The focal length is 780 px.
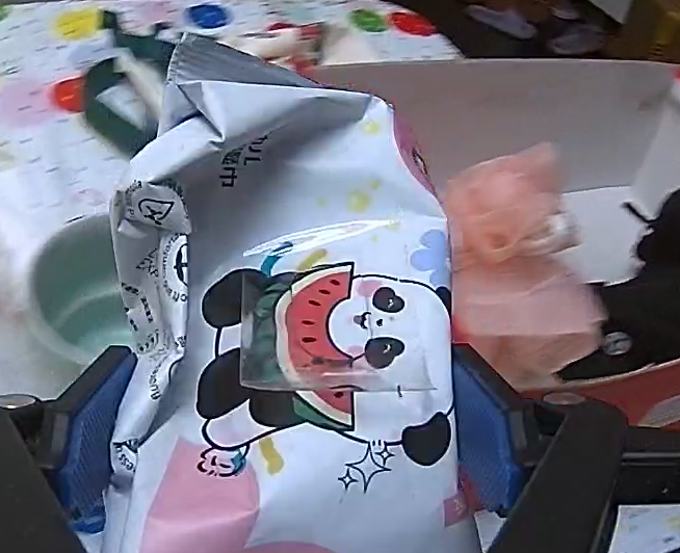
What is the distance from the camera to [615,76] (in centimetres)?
45.1

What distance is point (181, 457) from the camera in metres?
0.116

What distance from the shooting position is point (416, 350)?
5.39 inches

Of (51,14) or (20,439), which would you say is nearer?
(20,439)

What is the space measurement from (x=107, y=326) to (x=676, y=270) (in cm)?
29.5

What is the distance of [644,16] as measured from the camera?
172.2cm

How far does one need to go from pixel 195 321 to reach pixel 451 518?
5.6 cm

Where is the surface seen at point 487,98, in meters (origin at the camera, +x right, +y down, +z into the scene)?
(0.084, -0.099, 0.427)

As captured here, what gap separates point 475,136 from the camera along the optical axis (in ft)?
1.453

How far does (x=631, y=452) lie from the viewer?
89 mm

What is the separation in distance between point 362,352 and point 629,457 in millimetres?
57

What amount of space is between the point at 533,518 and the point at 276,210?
0.307ft

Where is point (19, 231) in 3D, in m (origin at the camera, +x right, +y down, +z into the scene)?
(-0.171, -0.021, 0.391)

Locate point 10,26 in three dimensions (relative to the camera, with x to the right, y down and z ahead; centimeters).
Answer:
(-25.0, -18.6, 53.2)

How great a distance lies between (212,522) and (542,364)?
0.817ft

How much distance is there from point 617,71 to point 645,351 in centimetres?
17.7

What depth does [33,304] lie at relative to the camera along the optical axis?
279 millimetres

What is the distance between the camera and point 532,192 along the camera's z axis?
0.345m

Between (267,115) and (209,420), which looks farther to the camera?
(267,115)

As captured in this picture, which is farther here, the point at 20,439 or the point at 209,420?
the point at 209,420

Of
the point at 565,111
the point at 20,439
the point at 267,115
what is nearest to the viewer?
the point at 20,439

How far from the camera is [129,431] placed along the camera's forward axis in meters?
0.117

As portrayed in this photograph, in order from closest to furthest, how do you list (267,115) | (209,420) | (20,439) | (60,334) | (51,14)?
(20,439) → (209,420) → (267,115) → (60,334) → (51,14)
